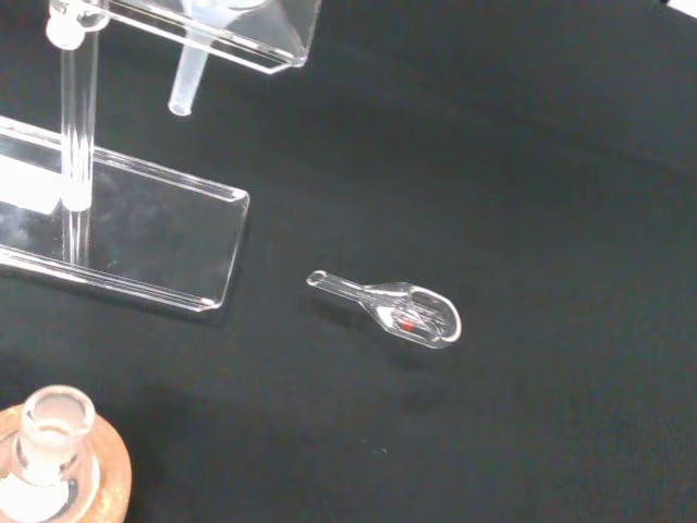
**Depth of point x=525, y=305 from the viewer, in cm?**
50.2

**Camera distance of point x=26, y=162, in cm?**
41.8

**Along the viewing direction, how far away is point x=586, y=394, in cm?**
47.6

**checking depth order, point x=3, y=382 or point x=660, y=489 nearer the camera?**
point x=3, y=382

